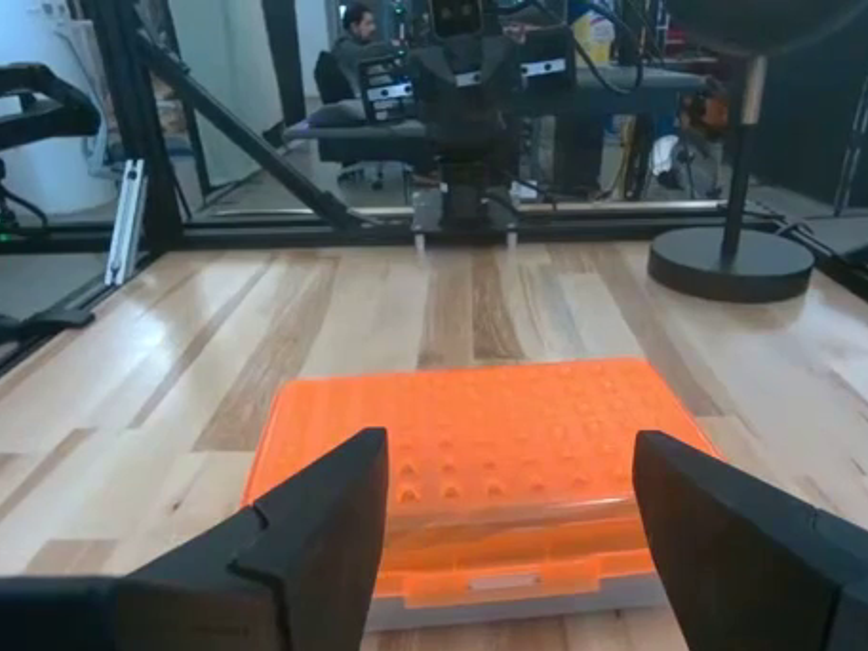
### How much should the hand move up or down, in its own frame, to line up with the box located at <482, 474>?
3.4 in down.

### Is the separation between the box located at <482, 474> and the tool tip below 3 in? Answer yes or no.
No.

